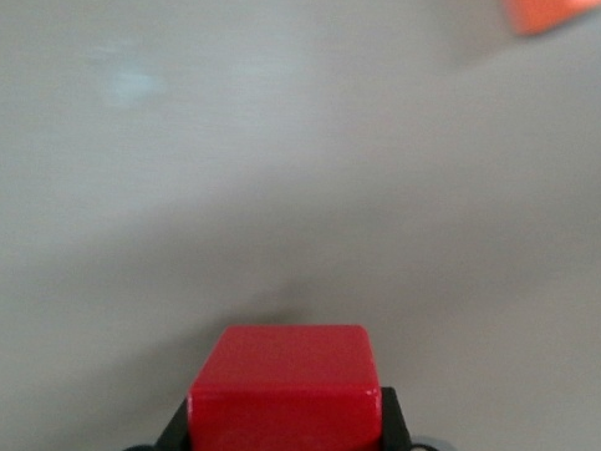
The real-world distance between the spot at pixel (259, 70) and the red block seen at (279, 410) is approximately 7 in.
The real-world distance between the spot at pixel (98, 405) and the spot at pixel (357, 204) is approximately 7 in.
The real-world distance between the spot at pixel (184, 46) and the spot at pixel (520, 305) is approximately 9 in.
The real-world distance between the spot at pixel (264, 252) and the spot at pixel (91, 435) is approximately 5 in.
